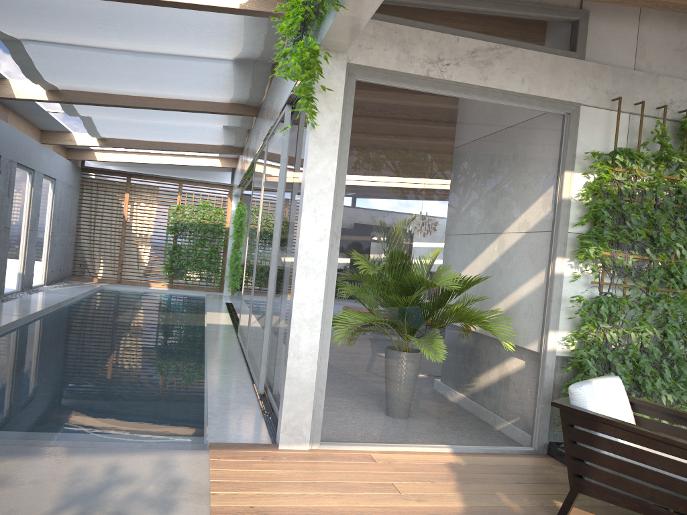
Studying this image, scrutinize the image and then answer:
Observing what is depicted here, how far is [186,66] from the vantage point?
7.55 meters

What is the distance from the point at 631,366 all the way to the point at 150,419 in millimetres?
3697

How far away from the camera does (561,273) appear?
447 cm

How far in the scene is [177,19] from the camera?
5.79 meters

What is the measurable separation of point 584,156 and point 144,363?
505 centimetres

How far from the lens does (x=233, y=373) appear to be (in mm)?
6364

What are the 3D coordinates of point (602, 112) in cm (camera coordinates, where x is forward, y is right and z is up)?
(454, 198, 111)

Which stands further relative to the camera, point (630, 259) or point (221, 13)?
point (221, 13)

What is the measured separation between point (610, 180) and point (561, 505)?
235 centimetres

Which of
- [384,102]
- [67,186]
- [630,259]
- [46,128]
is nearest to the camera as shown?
[384,102]

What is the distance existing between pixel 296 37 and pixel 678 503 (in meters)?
3.71

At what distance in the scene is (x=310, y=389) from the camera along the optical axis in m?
4.04

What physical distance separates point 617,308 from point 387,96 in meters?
2.31

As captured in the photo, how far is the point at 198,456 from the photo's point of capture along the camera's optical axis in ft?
12.3

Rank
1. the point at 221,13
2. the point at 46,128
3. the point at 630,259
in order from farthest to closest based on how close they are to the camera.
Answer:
the point at 46,128
the point at 221,13
the point at 630,259

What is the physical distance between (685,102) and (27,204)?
11598mm

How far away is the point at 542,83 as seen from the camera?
438cm

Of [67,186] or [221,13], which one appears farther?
[67,186]

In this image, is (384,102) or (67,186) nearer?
(384,102)

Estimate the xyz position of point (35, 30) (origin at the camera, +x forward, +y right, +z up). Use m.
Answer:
(6.07, -3.14, 2.32)

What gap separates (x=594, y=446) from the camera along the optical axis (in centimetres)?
314

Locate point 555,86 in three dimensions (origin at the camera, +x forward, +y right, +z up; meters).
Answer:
(4.41, 1.57, 1.26)

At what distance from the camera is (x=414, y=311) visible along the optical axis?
426 cm
